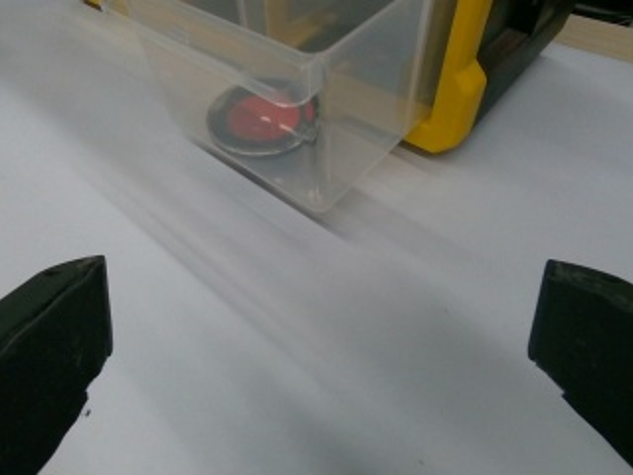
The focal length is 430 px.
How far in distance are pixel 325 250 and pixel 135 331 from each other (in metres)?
0.096

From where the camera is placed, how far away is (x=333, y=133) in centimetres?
17.0

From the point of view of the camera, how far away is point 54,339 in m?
0.064

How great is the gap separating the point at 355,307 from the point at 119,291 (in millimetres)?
111

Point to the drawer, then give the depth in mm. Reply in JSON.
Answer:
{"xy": [301, 90], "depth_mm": 133}

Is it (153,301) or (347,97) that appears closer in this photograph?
(347,97)

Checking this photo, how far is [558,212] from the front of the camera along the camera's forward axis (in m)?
0.224

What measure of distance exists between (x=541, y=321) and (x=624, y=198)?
182 millimetres

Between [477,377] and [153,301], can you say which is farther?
[153,301]

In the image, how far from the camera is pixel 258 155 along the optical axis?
0.205 meters

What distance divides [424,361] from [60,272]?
144 millimetres

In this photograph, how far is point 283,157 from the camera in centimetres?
19.1

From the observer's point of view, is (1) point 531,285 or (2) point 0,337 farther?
(1) point 531,285

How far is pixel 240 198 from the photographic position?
0.232m

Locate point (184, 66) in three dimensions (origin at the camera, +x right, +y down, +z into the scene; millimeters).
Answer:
(-61, -79, 192)

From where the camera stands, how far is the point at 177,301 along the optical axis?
0.637ft

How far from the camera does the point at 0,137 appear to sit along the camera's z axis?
10.63 inches

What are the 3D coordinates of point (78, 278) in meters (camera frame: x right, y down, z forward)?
(-0.043, 0.007, 0.073)
